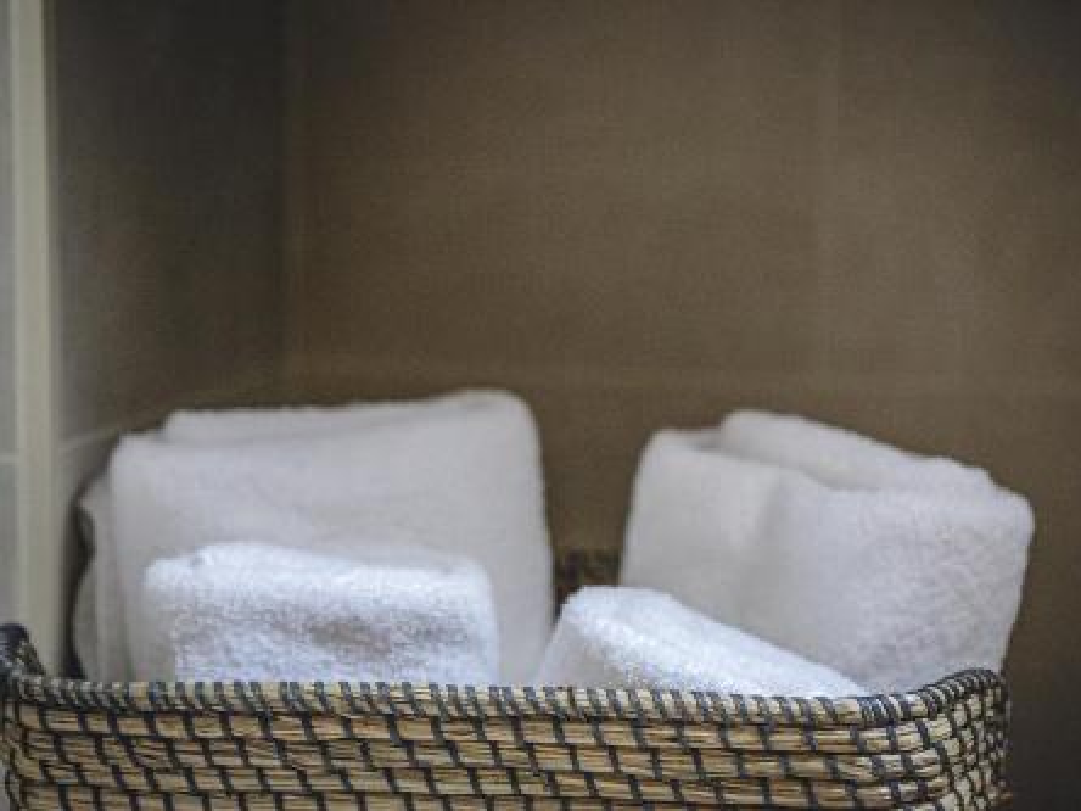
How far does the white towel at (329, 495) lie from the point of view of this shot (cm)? 86.6
